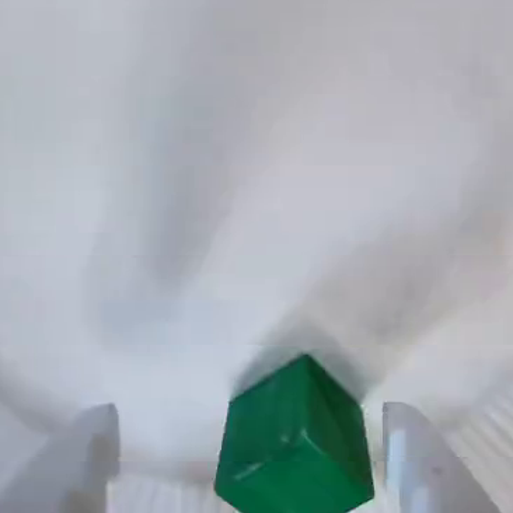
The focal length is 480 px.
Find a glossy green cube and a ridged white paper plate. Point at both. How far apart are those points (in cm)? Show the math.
Glossy green cube: at (296, 446), depth ≈ 9.6 cm
Ridged white paper plate: at (274, 84), depth ≈ 8.8 cm
Offset across the image ≈ 6.9 cm
Depth offset = 9.6 - 8.8 = 0.8 cm
Straight-line distance = √(offset across the image² + depth offset²) = √(6.9² + 0.8²) = 6.9 cm
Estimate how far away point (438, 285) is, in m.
0.107
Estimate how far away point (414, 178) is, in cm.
9.7
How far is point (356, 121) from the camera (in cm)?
9.1
